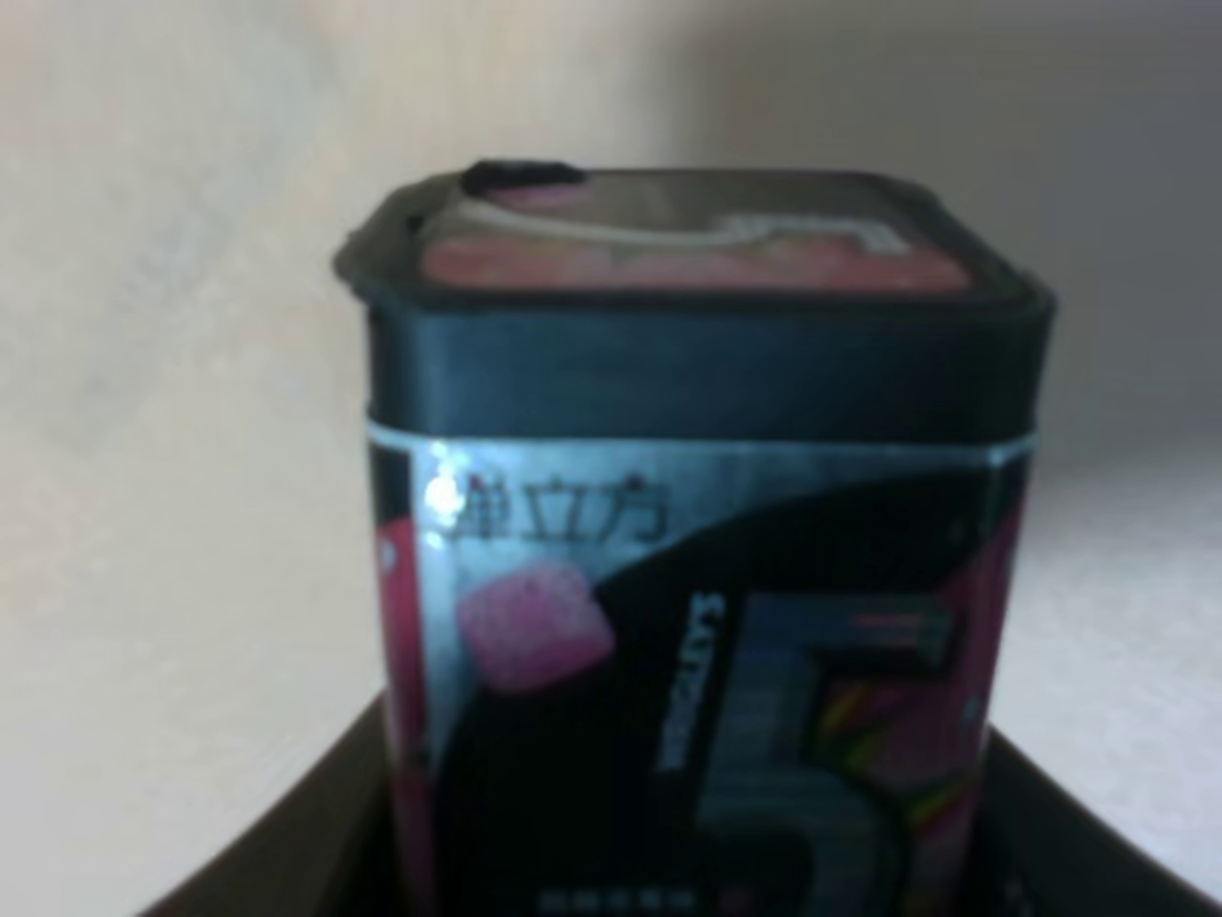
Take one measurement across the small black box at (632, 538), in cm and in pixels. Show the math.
Real span ≈ 4.0 cm
Edge pixels: (377, 538), (1016, 538)
Span in the image = 1016 - 377 = 639 px
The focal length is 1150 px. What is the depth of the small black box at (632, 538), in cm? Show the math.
Distance from the camera = focal length * real span / span in the image = 1150 * 4.0 / 639 = 7.2 cm
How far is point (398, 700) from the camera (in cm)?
7.7
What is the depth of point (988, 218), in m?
0.145
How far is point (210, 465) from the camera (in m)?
0.158
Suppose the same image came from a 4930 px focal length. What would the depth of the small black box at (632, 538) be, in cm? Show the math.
Distance from the camera = focal length * real span / span in the image = 4930 * 4.0 / 639 = 30.9 cm
